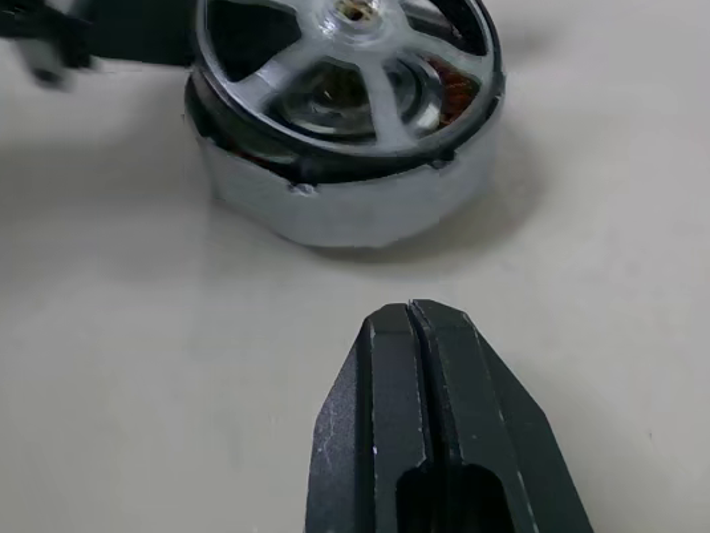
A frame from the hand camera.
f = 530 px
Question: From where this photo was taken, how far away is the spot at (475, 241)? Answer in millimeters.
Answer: 160 mm.

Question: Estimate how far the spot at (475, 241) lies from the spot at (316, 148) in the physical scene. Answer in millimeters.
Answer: 62 mm.

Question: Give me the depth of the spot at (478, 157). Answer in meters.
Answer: 0.146 m.

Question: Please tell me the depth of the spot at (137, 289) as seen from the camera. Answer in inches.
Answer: 5.9 in.

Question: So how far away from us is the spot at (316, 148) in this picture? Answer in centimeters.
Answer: 12.4 cm.

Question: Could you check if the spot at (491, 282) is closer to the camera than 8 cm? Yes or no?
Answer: No.

